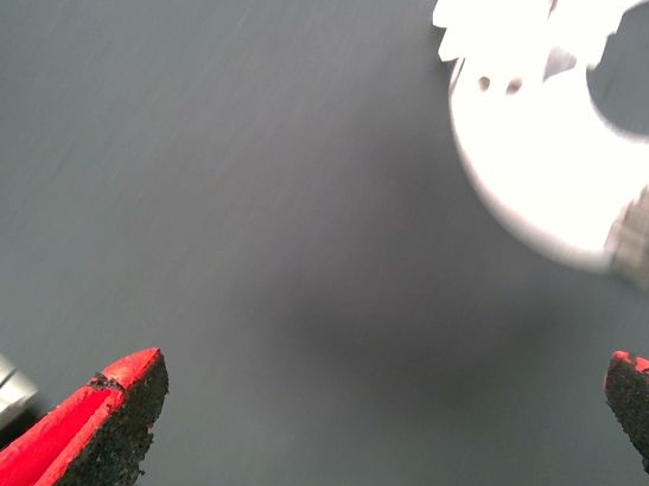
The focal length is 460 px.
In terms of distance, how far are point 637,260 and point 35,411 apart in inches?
11.91

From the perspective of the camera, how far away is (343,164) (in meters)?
0.181

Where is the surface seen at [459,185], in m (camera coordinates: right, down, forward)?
(0.052, -0.022, 0.174)

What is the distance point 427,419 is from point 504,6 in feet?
0.559

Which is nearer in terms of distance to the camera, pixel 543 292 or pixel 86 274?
pixel 543 292

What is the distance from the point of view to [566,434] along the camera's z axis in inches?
7.54

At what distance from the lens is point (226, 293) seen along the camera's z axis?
21.0 cm

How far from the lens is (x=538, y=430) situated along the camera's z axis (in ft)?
0.638

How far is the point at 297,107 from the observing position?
17.7cm

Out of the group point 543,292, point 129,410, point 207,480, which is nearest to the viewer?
point 129,410

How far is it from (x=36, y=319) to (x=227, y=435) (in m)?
0.114

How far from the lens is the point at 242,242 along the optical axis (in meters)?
0.201

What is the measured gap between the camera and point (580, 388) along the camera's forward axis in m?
0.184

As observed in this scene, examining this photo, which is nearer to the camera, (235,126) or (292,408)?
(235,126)

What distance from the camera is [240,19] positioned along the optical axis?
171 millimetres

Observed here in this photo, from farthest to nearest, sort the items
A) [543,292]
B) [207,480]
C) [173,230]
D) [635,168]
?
1. [207,480]
2. [173,230]
3. [543,292]
4. [635,168]

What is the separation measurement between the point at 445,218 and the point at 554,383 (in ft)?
0.281

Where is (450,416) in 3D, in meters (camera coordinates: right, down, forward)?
(0.057, 0.079, 0.203)

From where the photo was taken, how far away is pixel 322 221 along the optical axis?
7.49 inches

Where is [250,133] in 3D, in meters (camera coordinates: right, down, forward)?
(-0.029, -0.044, 0.184)

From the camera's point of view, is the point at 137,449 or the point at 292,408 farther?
the point at 292,408

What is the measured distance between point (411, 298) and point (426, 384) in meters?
0.042

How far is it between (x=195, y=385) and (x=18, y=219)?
0.380ft
